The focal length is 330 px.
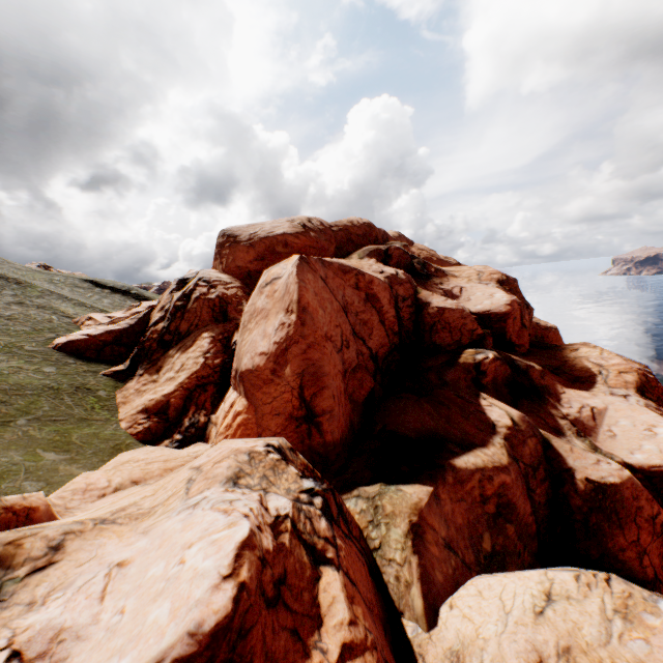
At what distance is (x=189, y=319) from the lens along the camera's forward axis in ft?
96.6

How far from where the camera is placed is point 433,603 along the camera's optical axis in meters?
10.1

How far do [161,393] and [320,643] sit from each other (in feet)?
74.6

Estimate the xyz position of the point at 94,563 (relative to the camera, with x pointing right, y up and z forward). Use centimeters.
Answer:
(-576, -563, 806)

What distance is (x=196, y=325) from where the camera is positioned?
94.8 feet

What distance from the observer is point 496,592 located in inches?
372

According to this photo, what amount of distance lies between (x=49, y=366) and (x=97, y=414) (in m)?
8.68

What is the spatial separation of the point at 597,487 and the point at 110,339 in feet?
136

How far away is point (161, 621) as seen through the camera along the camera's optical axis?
5660 millimetres

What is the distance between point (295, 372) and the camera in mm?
17531

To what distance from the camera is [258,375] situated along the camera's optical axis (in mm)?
18906

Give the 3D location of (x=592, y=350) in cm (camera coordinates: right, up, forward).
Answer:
(2440, -179, 3105)

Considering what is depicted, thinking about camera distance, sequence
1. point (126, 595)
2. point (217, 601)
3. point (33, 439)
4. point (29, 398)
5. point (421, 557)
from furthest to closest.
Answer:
point (29, 398) > point (33, 439) > point (421, 557) > point (126, 595) > point (217, 601)

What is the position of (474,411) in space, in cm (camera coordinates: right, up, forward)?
(909, -509, 2100)

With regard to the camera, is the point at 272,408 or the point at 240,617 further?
the point at 272,408

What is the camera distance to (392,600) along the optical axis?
10742mm

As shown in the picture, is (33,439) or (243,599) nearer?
(243,599)

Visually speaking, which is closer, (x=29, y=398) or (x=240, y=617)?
(x=240, y=617)

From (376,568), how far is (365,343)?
50.0 ft

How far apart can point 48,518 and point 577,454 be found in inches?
1040

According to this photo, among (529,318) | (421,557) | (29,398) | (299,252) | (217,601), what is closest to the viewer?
(217,601)

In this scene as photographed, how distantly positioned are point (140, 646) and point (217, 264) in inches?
1304

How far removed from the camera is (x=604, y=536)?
18.0 m
